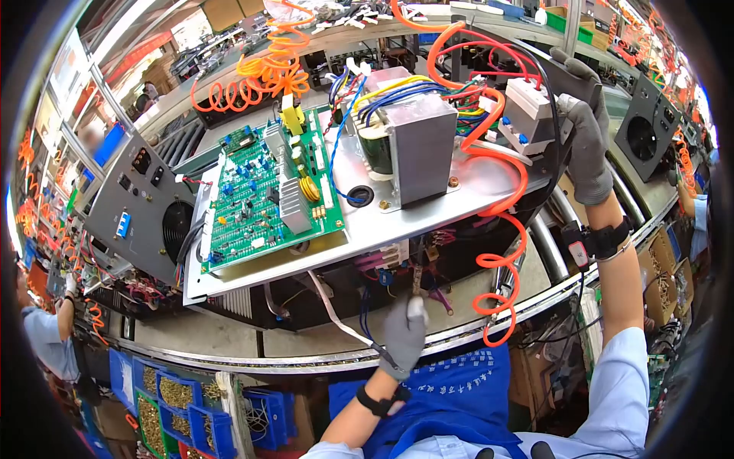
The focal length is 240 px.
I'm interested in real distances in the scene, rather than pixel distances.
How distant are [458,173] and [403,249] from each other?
0.496ft

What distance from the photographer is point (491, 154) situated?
0.798 ft

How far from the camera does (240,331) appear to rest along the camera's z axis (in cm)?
48.7

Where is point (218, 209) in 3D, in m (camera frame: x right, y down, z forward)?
(-0.193, -0.015, 0.263)

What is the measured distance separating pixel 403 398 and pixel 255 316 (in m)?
0.315

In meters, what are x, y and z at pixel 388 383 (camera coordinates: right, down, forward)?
(0.032, 0.243, 0.291)

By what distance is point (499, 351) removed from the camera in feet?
1.491

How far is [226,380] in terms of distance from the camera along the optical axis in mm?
389

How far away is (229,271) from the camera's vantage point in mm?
237

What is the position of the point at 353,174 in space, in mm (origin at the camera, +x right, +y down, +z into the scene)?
(-19, -63, 316)

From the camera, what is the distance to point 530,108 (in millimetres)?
175

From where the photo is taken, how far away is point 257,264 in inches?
9.35

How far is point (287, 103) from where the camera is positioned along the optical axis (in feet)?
0.902

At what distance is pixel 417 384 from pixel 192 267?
0.518 metres

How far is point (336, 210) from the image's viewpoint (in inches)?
8.94
